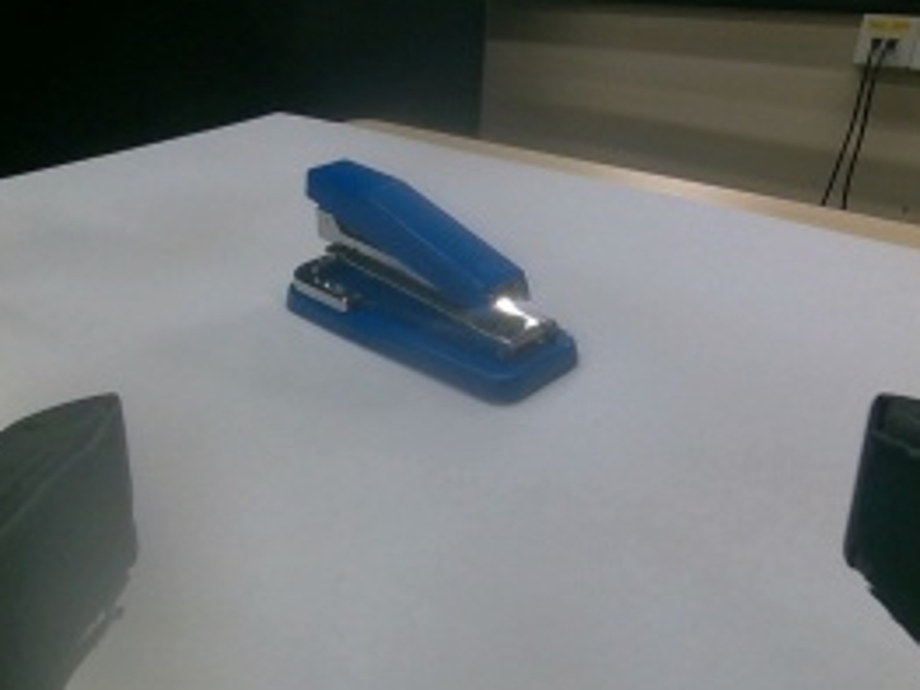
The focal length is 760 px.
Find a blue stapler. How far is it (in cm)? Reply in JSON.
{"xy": [411, 288], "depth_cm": 30.6}
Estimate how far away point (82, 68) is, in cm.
91.3
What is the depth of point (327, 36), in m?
1.156
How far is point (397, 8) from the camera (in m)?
1.255
